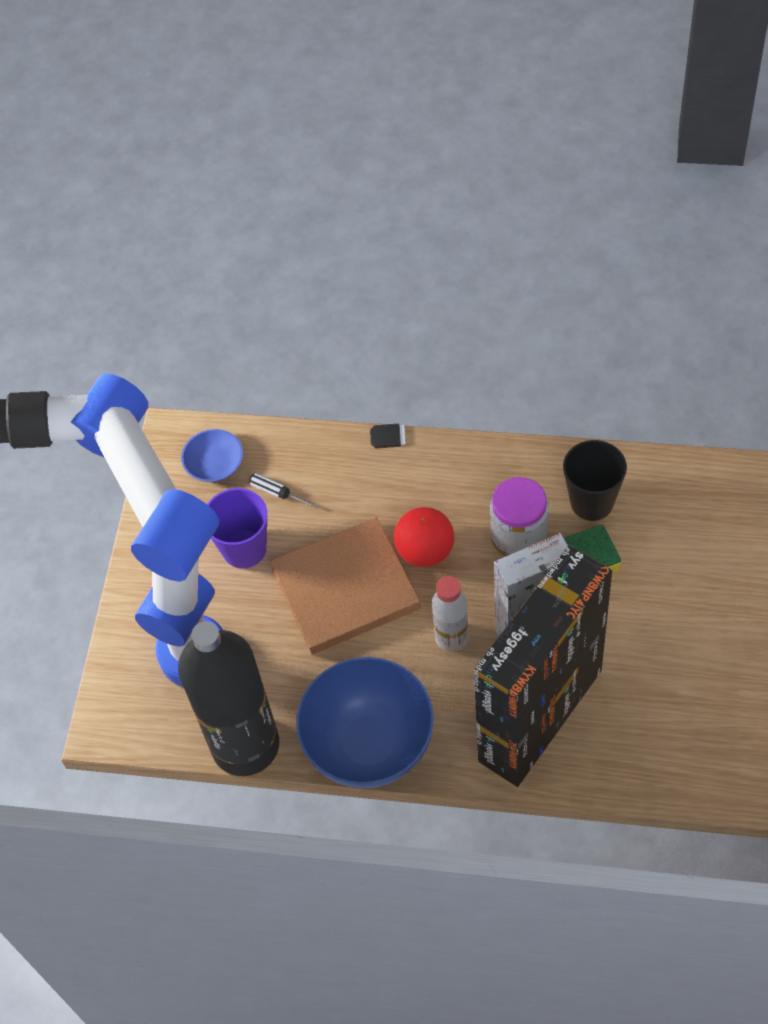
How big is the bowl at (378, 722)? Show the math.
True size ≈ 16.8 cm
Opposite edges: (296, 722), (432, 722)
Size in the image = 432 - 296 = 136 px
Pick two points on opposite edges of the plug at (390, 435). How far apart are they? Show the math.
True size ≈ 4.7 cm
Opposite edges: (370, 437), (404, 434)
Size in the image = sqrt((404 - 370)^2 + (437 - 434)^2) = 34 px
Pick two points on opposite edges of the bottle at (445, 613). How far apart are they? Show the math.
True size ≈ 4.2 cm
Opposite edges: (433, 615), (467, 612)
Size in the image = sqrt((467 - 433)^2 + (615 - 612)^2) = 34 px
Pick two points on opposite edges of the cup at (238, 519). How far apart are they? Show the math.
True size ≈ 10.9 cm
Opposite edges: (235, 488), (244, 568)
Size in the image = sqrt((244 - 235)^2 + (568 - 488)^2) = 81 px
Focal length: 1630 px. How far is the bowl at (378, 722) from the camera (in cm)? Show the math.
Depth = focal length * true size / size in the image = 1630 * 16.8 / 136 = 201.4 cm
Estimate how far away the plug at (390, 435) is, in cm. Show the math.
Depth = focal length * true size / size in the image = 1630 * 4.7 / 34 = 225.3 cm
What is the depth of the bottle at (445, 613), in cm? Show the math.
Depth = focal length * true size / size in the image = 1630 * 4.2 / 34 = 201.4 cm
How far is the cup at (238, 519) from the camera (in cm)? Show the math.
Depth = focal length * true size / size in the image = 1630 * 10.9 / 81 = 219.3 cm
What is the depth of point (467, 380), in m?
3.345
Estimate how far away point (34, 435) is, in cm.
196.3
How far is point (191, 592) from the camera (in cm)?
192.4
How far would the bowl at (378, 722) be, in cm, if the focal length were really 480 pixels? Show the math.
Depth = focal length * true size / size in the image = 480 * 16.8 / 136 = 59.3 cm
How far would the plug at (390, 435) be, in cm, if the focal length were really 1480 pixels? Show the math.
Depth = focal length * true size / size in the image = 1480 * 4.7 / 34 = 204.6 cm
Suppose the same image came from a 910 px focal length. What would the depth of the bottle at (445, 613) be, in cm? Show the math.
Depth = focal length * true size / size in the image = 910 * 4.2 / 34 = 112.4 cm
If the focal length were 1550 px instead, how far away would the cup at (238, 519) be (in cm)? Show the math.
Depth = focal length * true size / size in the image = 1550 * 10.9 / 81 = 208.6 cm
